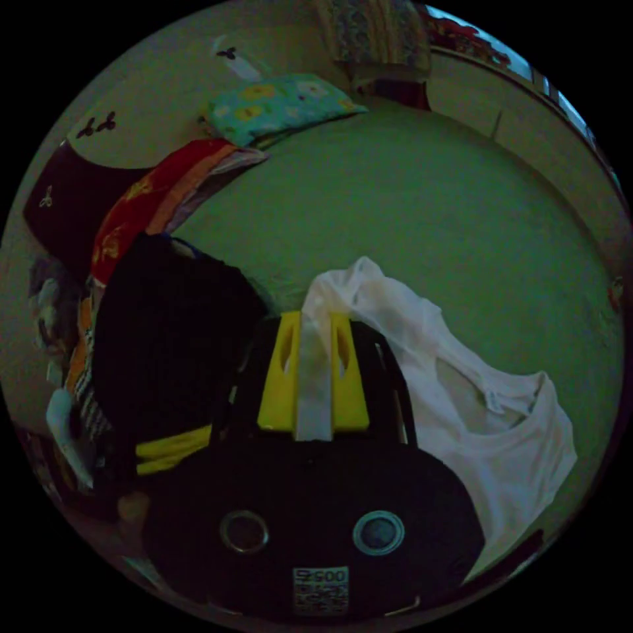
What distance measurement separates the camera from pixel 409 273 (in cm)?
23.0

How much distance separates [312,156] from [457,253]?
43.0cm

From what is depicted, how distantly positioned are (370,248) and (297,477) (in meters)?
0.272

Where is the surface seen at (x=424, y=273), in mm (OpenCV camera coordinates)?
(147, -67, 226)

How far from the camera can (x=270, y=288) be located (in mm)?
258

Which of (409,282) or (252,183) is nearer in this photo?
(409,282)

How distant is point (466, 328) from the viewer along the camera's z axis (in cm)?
19.4

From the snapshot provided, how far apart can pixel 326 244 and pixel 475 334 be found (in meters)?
0.246

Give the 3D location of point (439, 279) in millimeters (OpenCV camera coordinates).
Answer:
(168, -59, 220)

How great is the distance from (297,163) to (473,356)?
543mm

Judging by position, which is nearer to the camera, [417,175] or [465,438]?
[465,438]

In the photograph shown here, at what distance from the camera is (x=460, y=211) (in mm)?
252

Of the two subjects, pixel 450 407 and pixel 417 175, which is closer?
pixel 450 407

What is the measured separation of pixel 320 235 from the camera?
0.275 meters

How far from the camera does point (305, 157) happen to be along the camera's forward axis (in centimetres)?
37.9

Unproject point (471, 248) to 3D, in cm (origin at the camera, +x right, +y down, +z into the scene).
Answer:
(25.0, -11.9, 22.6)

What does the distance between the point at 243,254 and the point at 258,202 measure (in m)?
0.147

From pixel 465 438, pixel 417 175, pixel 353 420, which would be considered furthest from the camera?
pixel 417 175

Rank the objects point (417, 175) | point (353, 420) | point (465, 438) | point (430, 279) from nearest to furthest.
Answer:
point (353, 420), point (465, 438), point (430, 279), point (417, 175)

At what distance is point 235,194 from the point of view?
36.9 cm

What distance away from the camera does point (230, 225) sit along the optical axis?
32.7 cm

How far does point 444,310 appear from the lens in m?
0.206

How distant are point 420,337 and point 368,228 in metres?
0.187
